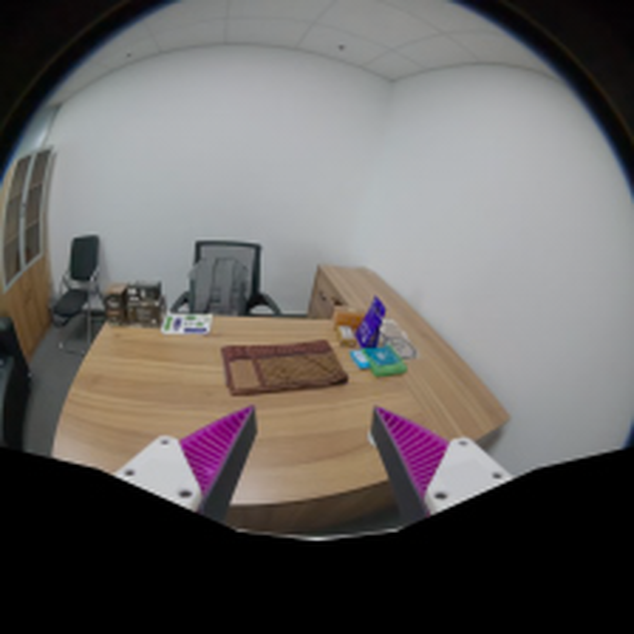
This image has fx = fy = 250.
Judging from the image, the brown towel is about 0.368 m long.
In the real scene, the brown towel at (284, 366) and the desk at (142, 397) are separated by 0.444 m, point to point.
